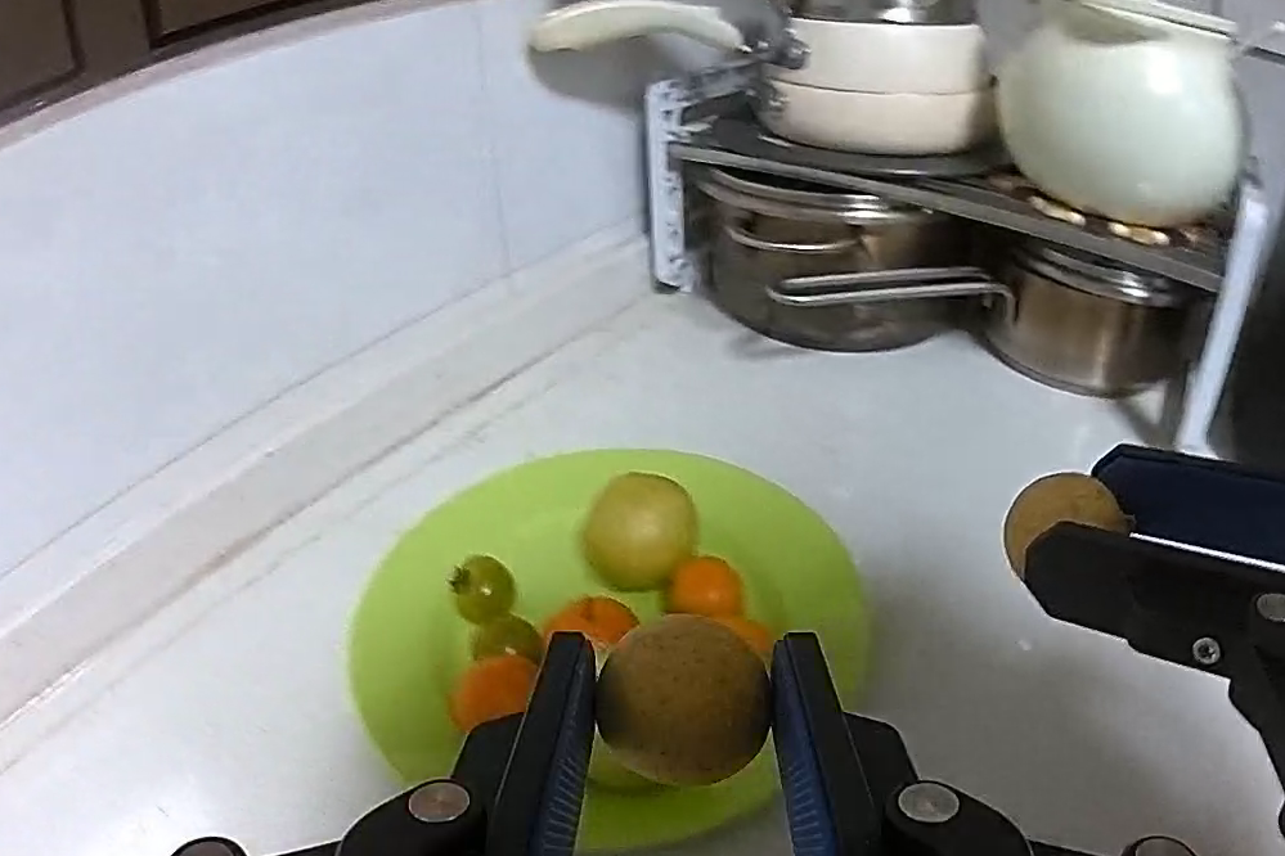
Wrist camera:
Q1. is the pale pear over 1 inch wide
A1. yes

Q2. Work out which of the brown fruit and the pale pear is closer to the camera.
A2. the brown fruit

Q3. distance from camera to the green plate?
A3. roughly 13.0 inches

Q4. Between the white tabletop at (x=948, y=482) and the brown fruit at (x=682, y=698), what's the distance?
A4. roughly 13.3 inches

